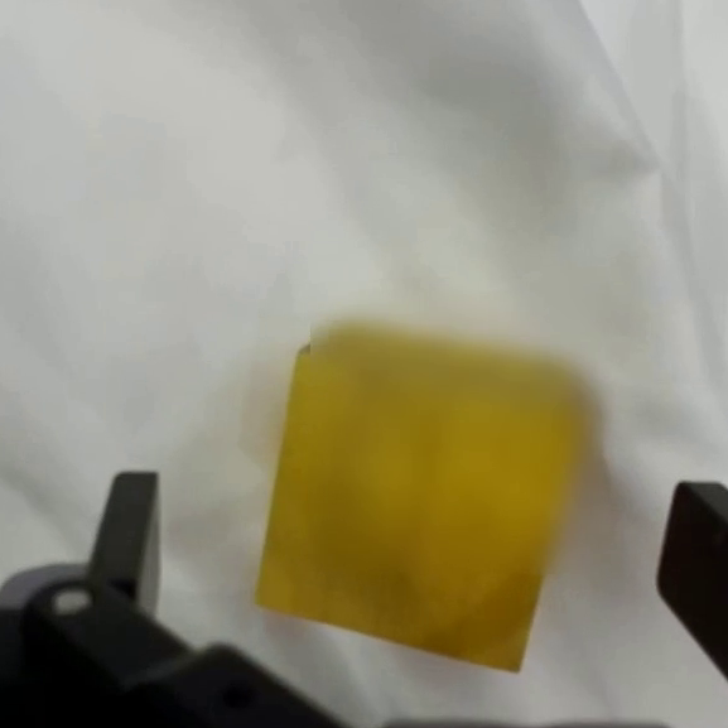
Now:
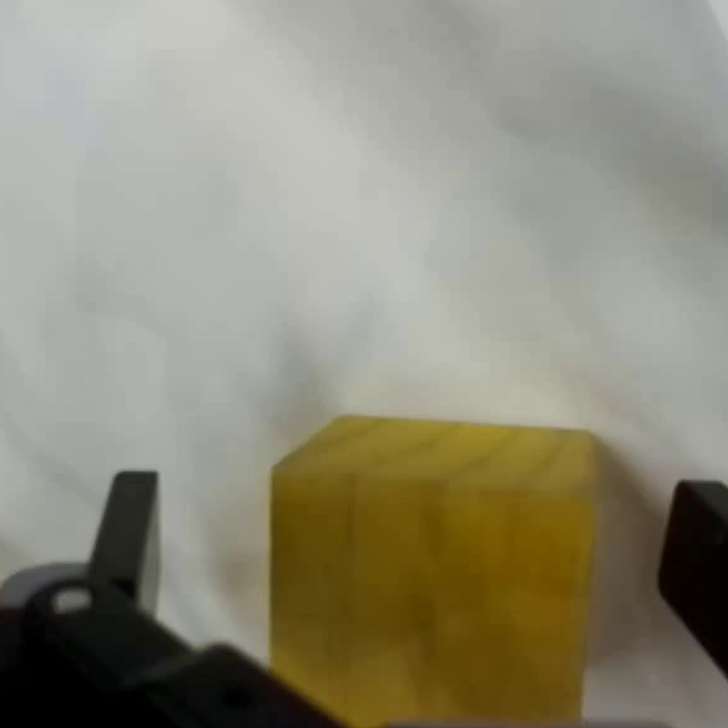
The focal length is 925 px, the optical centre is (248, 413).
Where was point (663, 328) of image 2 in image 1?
[536, 268]
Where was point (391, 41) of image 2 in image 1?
[293, 22]
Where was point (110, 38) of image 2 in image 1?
[25, 17]
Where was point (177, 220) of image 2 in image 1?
[97, 189]
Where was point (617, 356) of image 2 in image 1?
[500, 294]
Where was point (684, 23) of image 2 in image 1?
[541, 8]
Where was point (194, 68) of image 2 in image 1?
[110, 46]
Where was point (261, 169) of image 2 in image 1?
[177, 140]
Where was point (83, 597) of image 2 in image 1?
on the gripper
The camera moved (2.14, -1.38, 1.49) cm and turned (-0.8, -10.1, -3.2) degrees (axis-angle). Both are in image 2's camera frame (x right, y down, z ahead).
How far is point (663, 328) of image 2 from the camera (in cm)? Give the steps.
Same point in image 1: (536, 268)
Lens distortion: small
Corrected for the turn = (536, 268) rotated by (0.8, 10.1, 3.2) degrees = (737, 266)
Shift in x = 737 − 663 = 74 px
Pixels from centre = 737 − 248 = 489 px
Depth = (focal length × move right − pixels from centre × move ahead) / shift = (925 × 2.14 − 489 × 1.49) / 74 = (1979.5 − 728.61) / 74 = 1250.89 / 74 = 16.9 cm
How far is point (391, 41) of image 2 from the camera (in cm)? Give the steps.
Same point in image 1: (293, 22)
Lens distortion: small
Corrected for the turn = (293, 22) rotated by (0.8, 10.1, 3.2) degrees = (483, 4)
Shift in x = 483 − 391 = 92 px
Pixels from centre = 483 − 248 = 235 px
Depth = (focal length × move right − pixels from centre × move ahead) / shift = (925 × 2.14 − 235 × 1.49) / 92 = (1979.5 − 350.15) / 92 = 1629.35 / 92 = 17.7 cm
